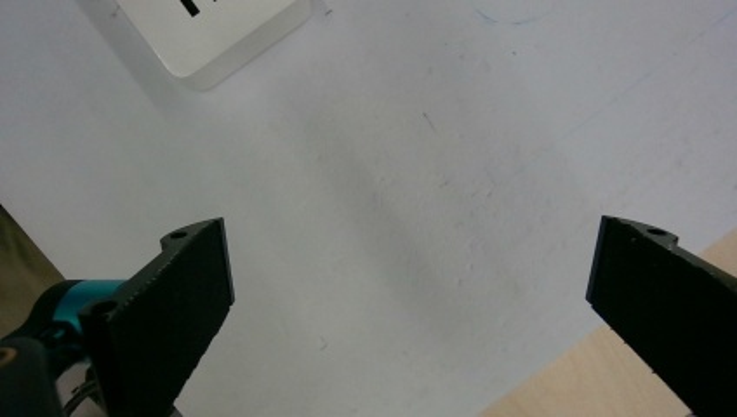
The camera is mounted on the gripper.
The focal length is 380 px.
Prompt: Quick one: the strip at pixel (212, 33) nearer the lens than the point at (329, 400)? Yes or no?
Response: Yes

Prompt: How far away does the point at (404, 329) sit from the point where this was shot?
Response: About 24.6 centimetres

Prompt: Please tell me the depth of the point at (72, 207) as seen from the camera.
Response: About 22.5 centimetres

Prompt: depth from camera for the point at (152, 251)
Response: About 23.1 centimetres

